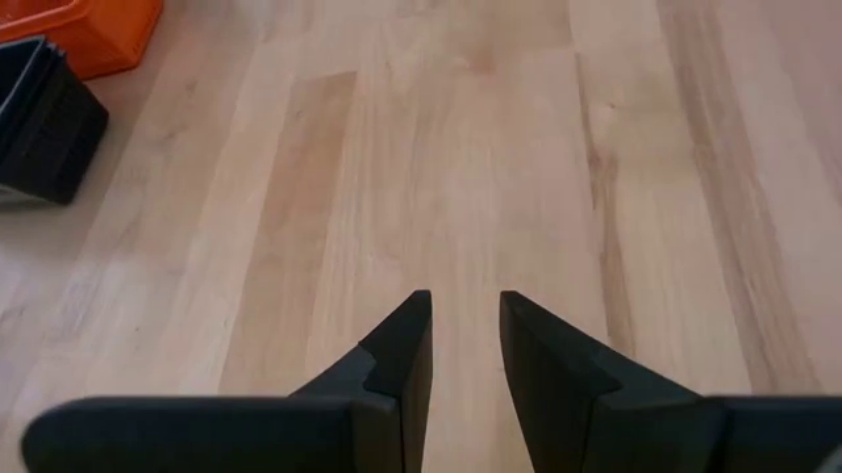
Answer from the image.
is the orange basket at column 100, row 28 sitting to the right of the fingers?
1) No
2) Yes
1
Considering only the image's vertical axis, to reach the black basket at column 54, row 116, which way does the orange basket at column 100, row 28 need to move?
1) down
2) up
1
Which lateral side of the black basket at column 54, row 116, as seen in the photo, are the fingertips on?
1) left
2) right
2
